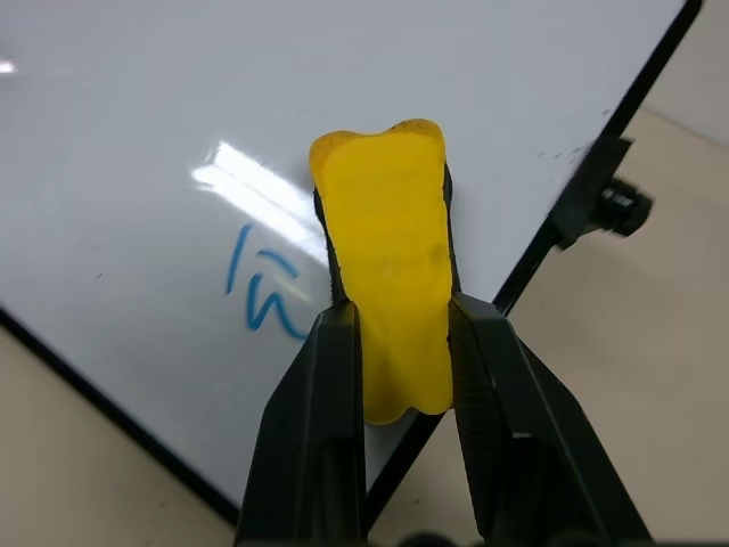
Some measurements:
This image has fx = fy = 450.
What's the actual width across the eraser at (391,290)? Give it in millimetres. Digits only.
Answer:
29
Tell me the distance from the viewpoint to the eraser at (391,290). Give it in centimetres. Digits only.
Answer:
10.2
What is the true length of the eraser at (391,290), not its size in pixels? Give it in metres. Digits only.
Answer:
0.065
